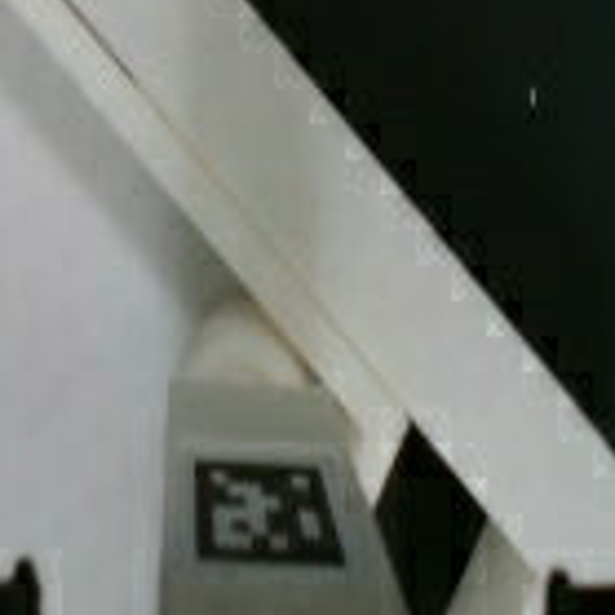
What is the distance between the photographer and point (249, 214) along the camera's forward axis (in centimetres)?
13.9

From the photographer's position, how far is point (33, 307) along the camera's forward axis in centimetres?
16.6

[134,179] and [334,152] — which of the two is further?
[134,179]

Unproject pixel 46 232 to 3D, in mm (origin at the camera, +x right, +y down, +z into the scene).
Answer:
(-63, -10, 164)

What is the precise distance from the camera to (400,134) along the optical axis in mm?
167

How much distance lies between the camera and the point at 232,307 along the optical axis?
0.163 meters

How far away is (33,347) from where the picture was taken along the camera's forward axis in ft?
0.546

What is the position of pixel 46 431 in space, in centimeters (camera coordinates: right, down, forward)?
(-6.4, 1.7, 16.8)

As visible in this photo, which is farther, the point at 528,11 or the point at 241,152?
the point at 528,11

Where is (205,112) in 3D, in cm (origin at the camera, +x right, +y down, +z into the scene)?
(-2.0, -2.2, 13.6)

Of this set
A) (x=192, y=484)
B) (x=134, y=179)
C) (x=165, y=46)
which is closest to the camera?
(x=192, y=484)

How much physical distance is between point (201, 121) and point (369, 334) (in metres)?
0.041

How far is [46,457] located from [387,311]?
8.7 cm

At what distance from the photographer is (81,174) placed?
0.536 feet

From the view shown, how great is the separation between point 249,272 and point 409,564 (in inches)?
2.52

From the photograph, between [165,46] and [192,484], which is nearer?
[192,484]

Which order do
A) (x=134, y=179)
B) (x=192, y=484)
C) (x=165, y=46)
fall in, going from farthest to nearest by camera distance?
1. (x=134, y=179)
2. (x=165, y=46)
3. (x=192, y=484)

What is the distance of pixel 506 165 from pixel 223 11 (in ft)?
0.240

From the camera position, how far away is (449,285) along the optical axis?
14.1 centimetres

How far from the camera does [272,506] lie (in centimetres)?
10.5

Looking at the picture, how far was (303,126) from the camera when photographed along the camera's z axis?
137mm

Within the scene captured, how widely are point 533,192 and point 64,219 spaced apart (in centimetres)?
11.2

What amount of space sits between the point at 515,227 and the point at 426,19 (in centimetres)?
3.5
